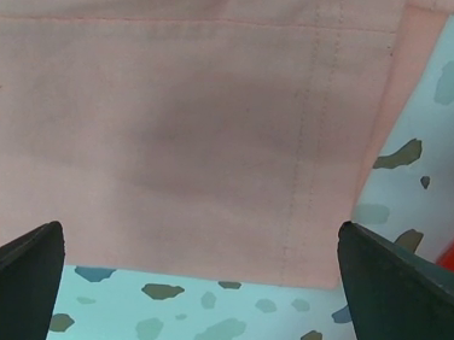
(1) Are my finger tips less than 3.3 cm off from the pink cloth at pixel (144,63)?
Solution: no
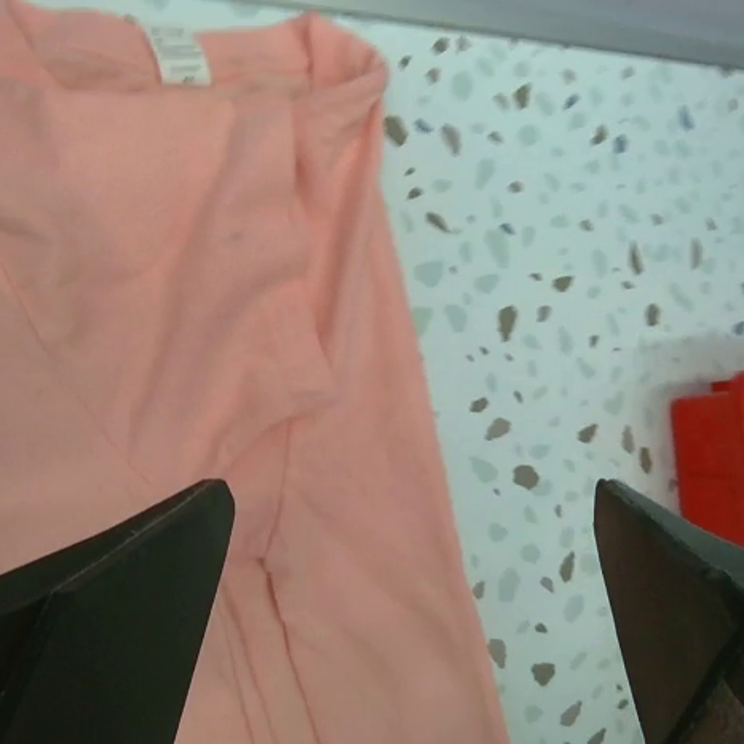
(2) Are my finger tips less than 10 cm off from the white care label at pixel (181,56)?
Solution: no
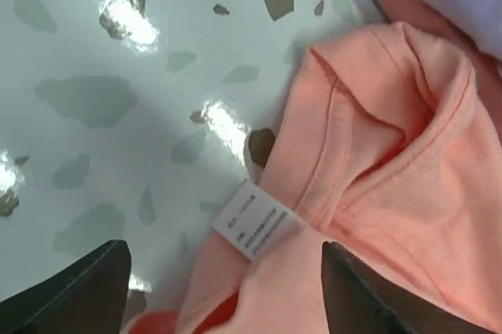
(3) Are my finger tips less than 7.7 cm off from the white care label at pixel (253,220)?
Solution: yes
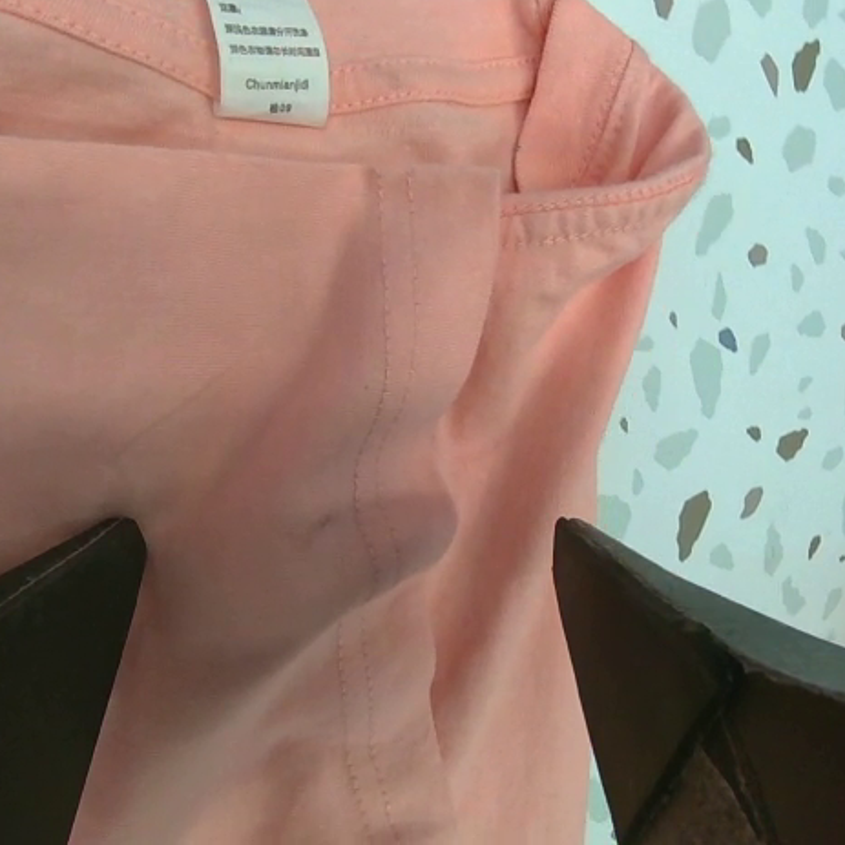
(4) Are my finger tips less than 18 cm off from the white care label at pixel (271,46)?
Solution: yes
